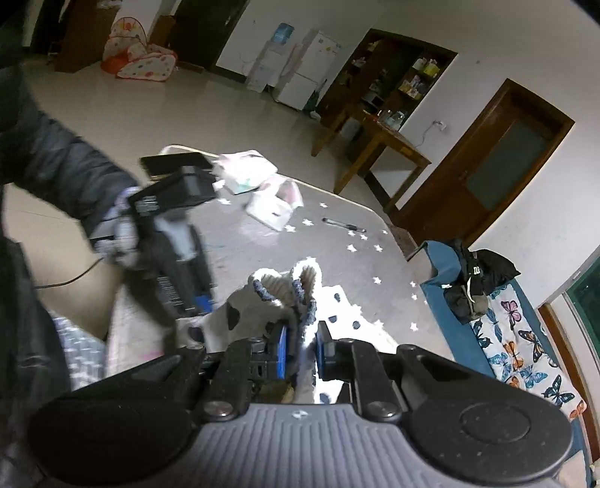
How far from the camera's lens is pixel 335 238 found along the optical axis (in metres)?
0.648

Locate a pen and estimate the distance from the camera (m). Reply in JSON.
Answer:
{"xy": [343, 225], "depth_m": 0.703}

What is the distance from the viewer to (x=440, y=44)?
2.283 metres

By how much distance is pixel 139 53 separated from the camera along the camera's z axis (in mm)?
1979

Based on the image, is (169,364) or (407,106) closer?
(169,364)

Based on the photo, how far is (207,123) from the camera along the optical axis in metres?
2.276

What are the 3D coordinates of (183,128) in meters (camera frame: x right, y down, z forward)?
(-0.985, -1.104, 2.011)

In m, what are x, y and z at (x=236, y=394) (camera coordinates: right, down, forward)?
(-0.016, 0.033, 0.061)

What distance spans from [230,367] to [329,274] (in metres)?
0.476

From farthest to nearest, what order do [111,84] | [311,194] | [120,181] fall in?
1. [111,84]
2. [311,194]
3. [120,181]

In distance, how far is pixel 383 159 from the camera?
118.57 inches

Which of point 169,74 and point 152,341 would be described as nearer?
point 152,341

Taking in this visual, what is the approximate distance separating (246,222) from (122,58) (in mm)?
3099

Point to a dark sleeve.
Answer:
(56, 161)

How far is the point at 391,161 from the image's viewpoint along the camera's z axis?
9.519 feet

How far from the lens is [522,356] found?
1.269 meters

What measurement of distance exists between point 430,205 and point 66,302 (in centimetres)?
289.1

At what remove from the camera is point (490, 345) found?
1364mm

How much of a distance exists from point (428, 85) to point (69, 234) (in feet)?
11.606
